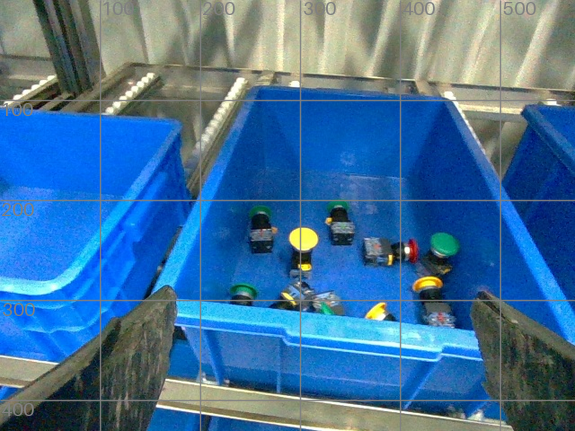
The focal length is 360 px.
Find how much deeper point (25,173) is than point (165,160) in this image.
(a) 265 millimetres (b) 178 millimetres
(b)

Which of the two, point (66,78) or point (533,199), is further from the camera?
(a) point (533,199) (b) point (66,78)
(b)

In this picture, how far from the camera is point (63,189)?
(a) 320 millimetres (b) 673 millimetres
(b)

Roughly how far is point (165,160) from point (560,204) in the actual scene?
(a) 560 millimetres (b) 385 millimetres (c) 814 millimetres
(a)

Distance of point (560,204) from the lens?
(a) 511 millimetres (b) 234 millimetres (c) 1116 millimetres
(a)

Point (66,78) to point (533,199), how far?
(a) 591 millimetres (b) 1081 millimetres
(b)

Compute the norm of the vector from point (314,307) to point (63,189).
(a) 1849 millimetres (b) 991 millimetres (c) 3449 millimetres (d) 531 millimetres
(d)

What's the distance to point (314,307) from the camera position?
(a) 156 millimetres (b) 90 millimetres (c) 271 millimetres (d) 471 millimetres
(d)

